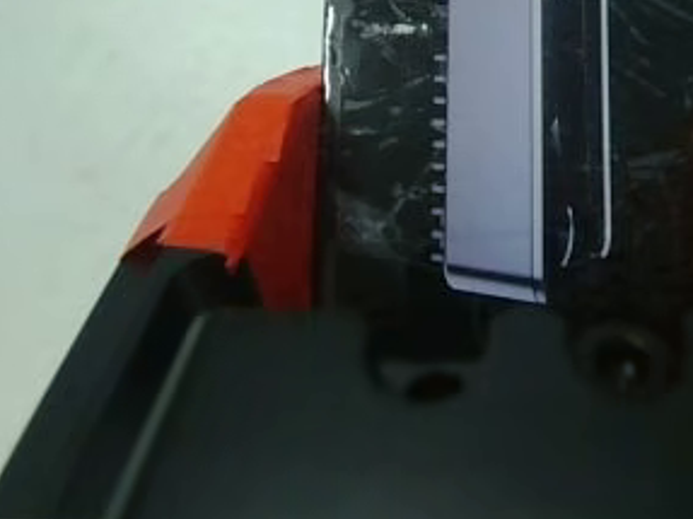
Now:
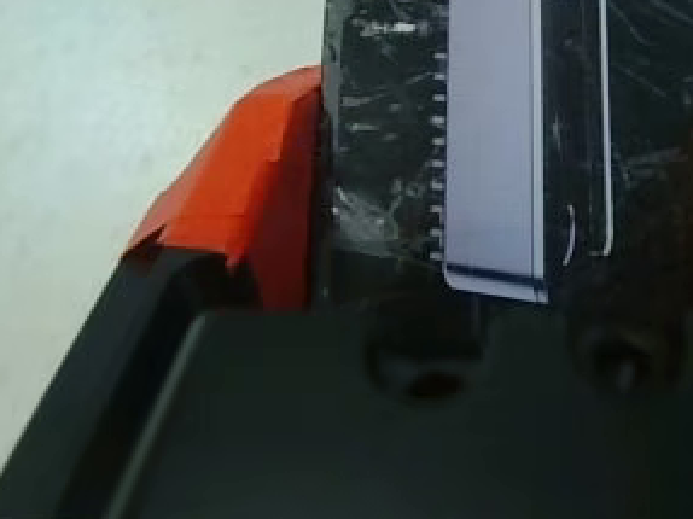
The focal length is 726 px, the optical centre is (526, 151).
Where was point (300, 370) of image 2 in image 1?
on the gripper
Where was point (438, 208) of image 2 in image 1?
moved
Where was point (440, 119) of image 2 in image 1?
moved
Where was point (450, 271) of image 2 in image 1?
moved
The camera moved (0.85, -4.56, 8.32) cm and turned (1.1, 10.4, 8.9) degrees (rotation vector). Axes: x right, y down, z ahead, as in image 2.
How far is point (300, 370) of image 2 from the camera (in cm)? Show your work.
Same point in image 1: it moves with the camera, so can't triangulate
Depth ~ 5.5 cm
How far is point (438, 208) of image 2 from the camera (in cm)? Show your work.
Same point in image 1: it moved, so can't triangulate
Depth ~ 10.4 cm
